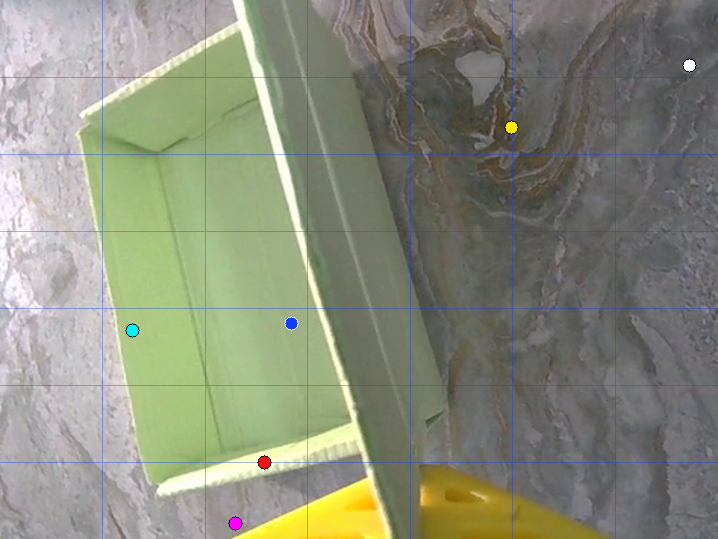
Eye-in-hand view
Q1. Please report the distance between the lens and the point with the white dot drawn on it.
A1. 8 inches.

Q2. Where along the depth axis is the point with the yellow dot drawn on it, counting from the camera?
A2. 9 inches.

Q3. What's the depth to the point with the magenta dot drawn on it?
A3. 10 inches.

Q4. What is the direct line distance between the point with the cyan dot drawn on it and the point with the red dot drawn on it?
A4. 3 inches.

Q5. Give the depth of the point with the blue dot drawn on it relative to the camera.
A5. 10 inches.

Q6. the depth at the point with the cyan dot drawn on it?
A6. 9 inches.

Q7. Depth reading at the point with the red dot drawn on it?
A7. 8 inches.

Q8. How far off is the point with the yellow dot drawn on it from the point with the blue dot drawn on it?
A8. 5 inches.

